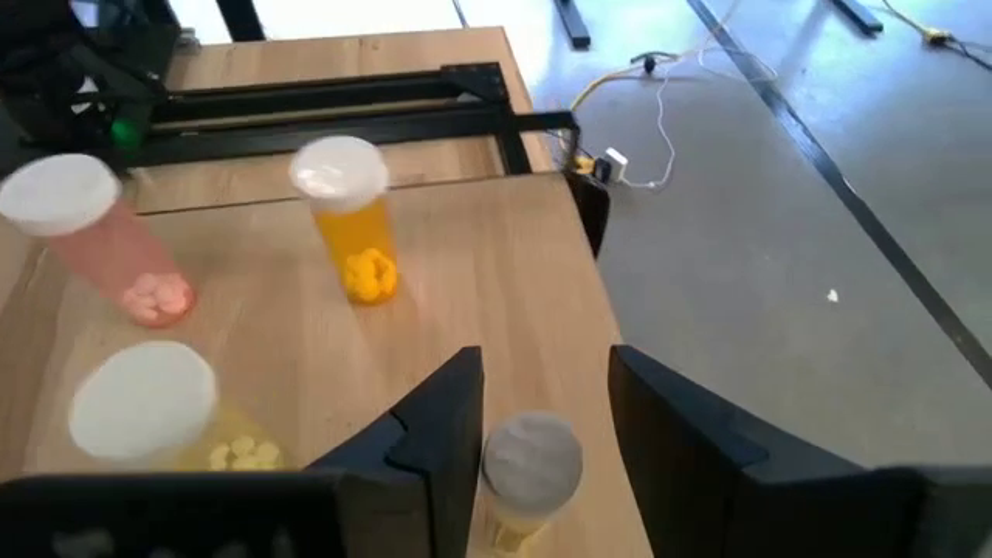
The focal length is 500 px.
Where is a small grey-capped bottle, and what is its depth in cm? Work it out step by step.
Pixel: (532, 464)
Endpoints: (485, 485), (578, 485)
Size in pixels = 578 − 485 = 93 px
True size ≈ 1.7 cm
Depth = focal length × true size ÷ size in pixels = 500 × 1.7 ÷ 93 = 9.1 cm
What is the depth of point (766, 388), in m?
1.26
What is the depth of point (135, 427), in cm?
10.1
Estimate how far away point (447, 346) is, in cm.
18.2
